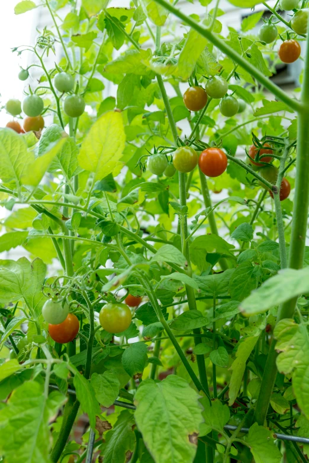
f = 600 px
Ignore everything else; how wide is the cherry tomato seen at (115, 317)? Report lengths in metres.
~0.027 m
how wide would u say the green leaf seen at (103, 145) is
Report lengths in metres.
~0.030 m
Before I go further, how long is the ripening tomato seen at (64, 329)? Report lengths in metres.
~0.028 m
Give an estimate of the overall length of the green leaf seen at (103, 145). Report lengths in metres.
~0.053 m
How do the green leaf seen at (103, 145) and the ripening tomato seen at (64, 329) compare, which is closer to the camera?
the green leaf
